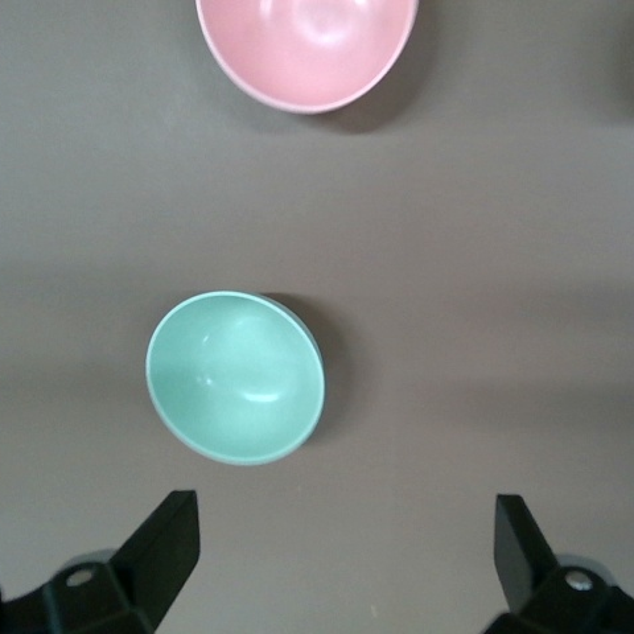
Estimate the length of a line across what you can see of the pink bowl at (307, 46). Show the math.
Actual span ≈ 11.4 cm
Edges: (214, 57), (398, 57)
Span in pixels = 398 - 214 = 184 px
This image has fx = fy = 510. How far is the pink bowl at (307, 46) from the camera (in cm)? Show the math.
Distance = focal length * actual span / span in pixels = 510 * 11.4 / 184 = 31.6 cm
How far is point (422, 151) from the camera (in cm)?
37.3
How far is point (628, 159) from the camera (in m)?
0.361
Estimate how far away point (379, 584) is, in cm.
47.8
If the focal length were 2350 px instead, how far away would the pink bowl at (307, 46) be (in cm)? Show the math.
Distance = focal length * actual span / span in pixels = 2350 * 11.4 / 184 = 145.6 cm
